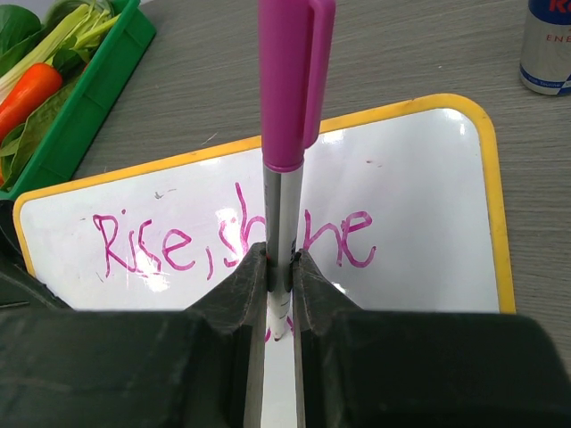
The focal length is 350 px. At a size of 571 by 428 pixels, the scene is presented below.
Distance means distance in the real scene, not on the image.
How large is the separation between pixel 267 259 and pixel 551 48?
0.24m

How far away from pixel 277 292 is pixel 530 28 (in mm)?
240

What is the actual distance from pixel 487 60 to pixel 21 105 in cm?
58.0

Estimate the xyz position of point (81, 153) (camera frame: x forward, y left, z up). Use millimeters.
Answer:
(523, 310, 90)

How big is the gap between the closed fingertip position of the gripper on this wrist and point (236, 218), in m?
0.04

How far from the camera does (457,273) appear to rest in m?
0.15

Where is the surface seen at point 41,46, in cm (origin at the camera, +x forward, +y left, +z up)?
(52.2, 37.0, 25.2)

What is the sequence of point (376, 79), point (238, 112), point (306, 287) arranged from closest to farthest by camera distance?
point (306, 287), point (376, 79), point (238, 112)

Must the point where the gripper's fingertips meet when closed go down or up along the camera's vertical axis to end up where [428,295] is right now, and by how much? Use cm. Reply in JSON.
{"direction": "down", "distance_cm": 1.8}

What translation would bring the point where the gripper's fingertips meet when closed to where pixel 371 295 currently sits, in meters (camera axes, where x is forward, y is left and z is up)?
(0.013, -0.042, -0.020)

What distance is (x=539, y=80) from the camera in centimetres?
25.0

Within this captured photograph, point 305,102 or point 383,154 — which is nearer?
point 305,102

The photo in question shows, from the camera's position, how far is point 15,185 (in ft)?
1.51

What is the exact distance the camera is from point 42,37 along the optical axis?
1.761 ft

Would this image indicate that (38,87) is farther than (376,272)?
Yes

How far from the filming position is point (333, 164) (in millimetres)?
161

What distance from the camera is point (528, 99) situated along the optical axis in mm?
264

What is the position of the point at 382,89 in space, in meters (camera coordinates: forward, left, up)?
(0.329, -0.090, 0.117)

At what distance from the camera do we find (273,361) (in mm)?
196

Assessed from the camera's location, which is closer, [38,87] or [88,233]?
[88,233]

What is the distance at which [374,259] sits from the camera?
16.0cm

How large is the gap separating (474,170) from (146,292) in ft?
0.63

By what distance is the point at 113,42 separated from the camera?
0.52 meters

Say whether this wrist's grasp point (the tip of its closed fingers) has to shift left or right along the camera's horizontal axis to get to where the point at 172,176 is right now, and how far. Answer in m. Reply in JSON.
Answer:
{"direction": "left", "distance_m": 0.060}

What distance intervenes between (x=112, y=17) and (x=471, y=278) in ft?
2.14

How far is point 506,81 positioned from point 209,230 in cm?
26.2

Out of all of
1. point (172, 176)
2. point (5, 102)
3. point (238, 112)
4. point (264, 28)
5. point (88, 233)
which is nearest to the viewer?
point (264, 28)
